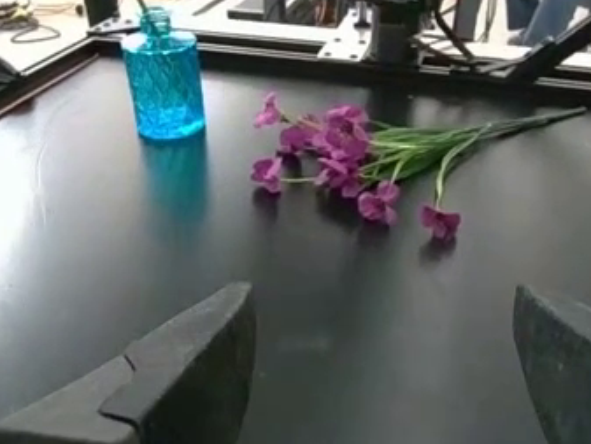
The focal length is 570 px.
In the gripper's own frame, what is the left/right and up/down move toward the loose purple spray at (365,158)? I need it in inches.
Right 0.3 inches, then down 2.3 inches.
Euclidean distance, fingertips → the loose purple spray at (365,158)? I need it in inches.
13.9 inches.
